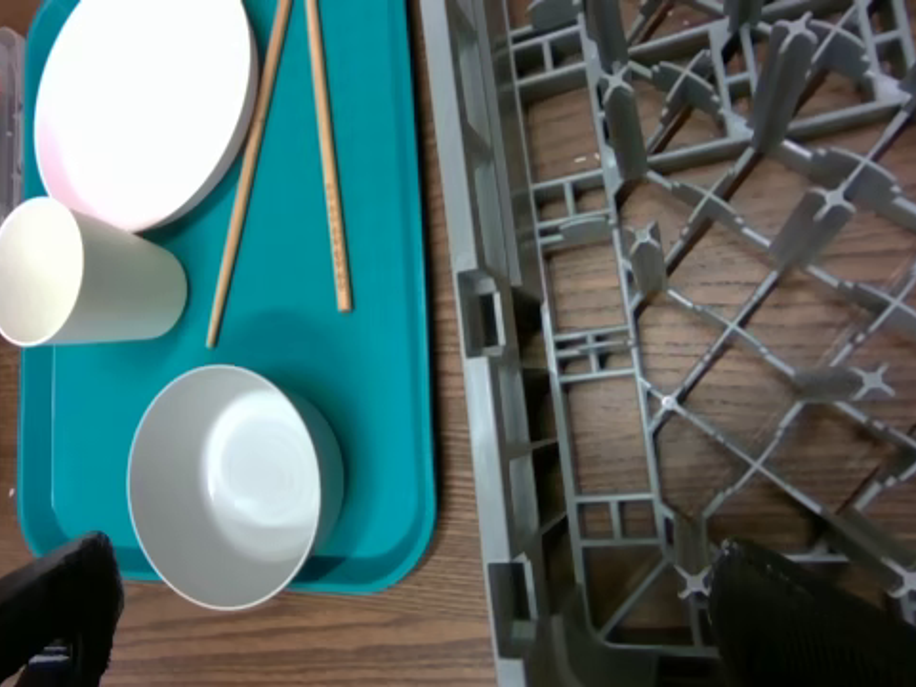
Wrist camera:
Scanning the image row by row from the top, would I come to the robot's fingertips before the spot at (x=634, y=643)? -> Yes.
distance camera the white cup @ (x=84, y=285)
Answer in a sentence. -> From the viewpoint of this photo, the white cup @ (x=84, y=285) is 0.304 m away.
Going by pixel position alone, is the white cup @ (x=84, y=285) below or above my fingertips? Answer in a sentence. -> The white cup @ (x=84, y=285) appears above the fingertips in the image.
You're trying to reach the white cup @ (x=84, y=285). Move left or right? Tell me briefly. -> The white cup @ (x=84, y=285) lies to the gripper's left.
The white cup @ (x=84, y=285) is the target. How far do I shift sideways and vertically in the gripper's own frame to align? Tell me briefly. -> Move 0.163 m left and 0.030 m down.
